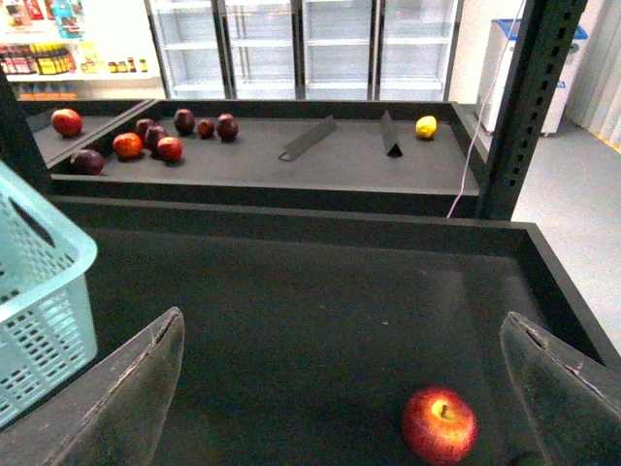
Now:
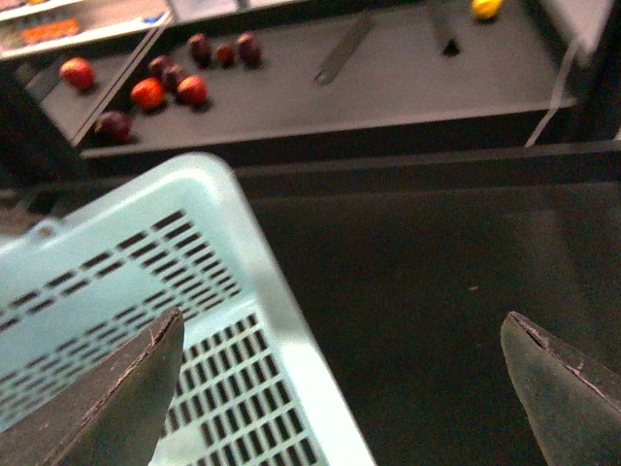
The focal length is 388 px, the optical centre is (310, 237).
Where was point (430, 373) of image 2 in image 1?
[333, 386]
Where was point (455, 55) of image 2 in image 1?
[398, 157]
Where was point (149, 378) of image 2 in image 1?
on the gripper
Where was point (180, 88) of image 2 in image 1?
[159, 143]
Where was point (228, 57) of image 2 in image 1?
[208, 130]
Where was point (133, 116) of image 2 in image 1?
[109, 160]
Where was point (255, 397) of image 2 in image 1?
hidden
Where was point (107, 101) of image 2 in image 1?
[89, 141]
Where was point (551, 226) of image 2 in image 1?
[457, 283]
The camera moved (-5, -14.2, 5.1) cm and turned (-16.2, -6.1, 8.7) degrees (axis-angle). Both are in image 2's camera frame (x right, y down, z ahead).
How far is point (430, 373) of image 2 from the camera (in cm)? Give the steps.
Same point in image 1: (333, 386)
Lens distortion: small
Corrected for the turn = (333, 386) rotated by (16.2, 6.1, -8.7) degrees = (385, 263)
Parallax in y = 263 − 373 = -110 px
Pixels from centre = 263 − 237 = 26 px
Depth = (focal length × move down − pixels from centre × move ahead) / parallax = (388 × (-14.2) − 26 × 5.1) / (-110) = (-5509.6 − 132.6) / (-110) = -5642.2 / (-110) = 51.3 cm
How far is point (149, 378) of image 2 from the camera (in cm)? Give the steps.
Same point in image 1: it moves with the camera, so can't triangulate
Depth ≈ 8.0 cm
